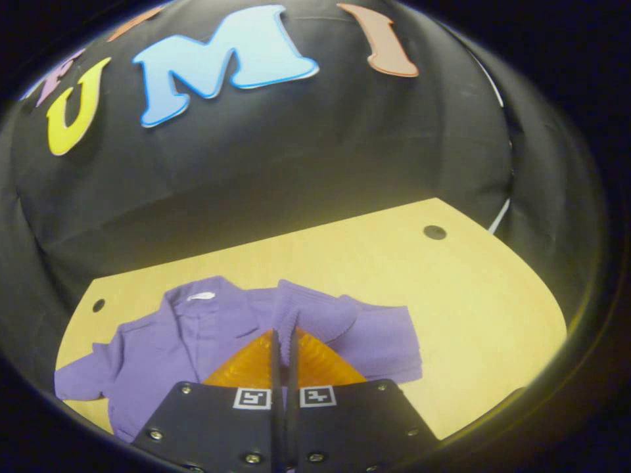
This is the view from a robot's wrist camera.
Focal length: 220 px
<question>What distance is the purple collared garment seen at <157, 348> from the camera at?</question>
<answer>22.9 centimeters</answer>
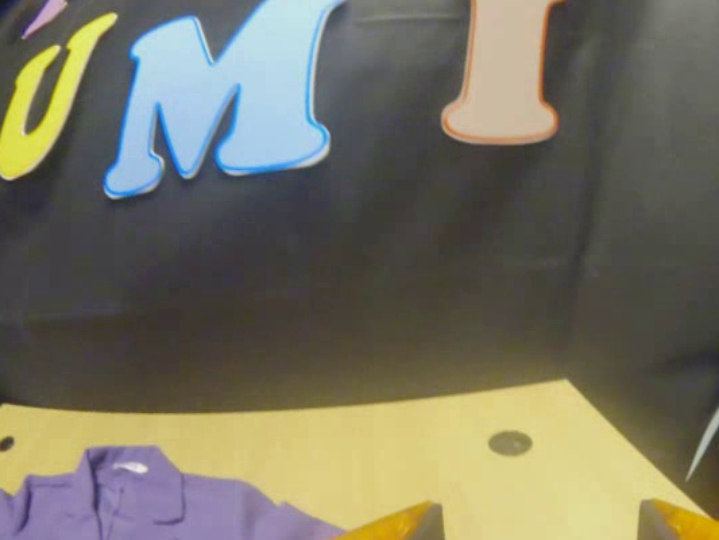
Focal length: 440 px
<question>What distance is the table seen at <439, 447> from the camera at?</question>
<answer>46.1 centimeters</answer>
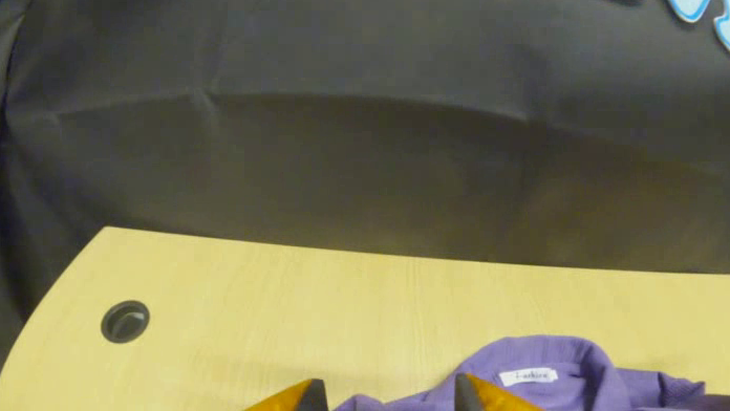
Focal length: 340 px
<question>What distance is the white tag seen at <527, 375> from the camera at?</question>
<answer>21.2 centimeters</answer>
